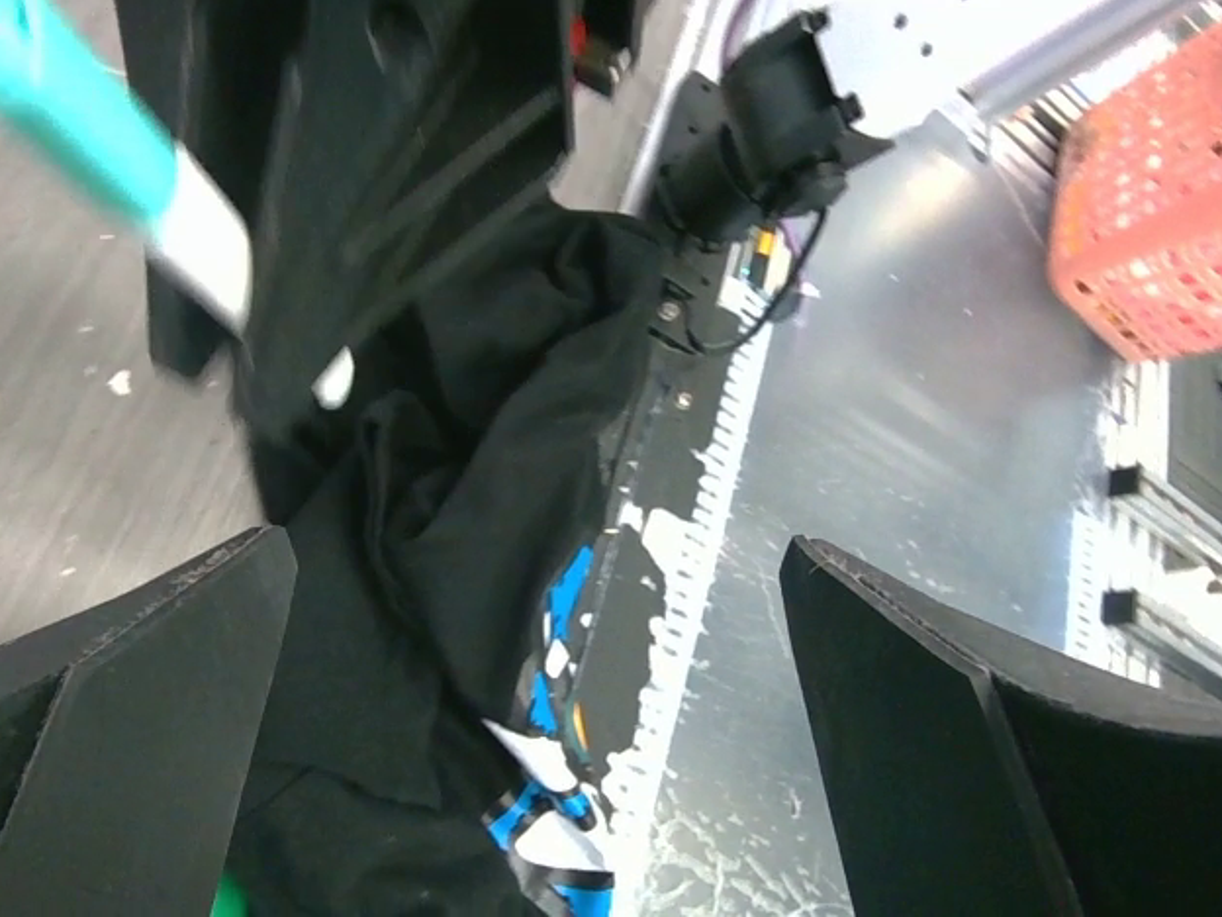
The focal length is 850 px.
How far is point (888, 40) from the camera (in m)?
0.38
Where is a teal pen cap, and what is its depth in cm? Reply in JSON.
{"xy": [6, 53], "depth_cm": 7.3}
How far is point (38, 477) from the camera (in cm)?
34.3
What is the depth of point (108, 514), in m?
0.35
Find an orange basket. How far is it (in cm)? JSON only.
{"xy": [1177, 275], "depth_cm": 65.1}
